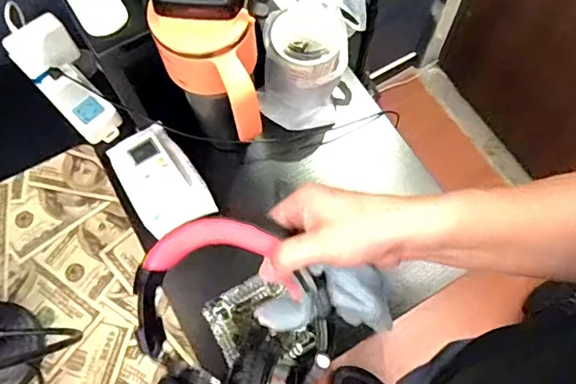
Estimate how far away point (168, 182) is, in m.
0.621
